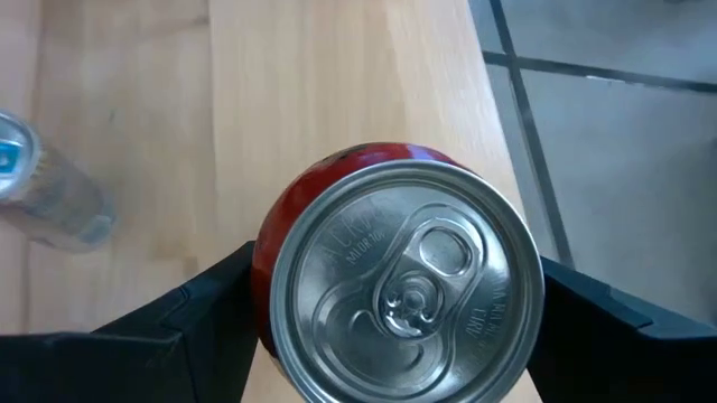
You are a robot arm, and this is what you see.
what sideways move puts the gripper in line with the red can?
Left by 0.2 inches
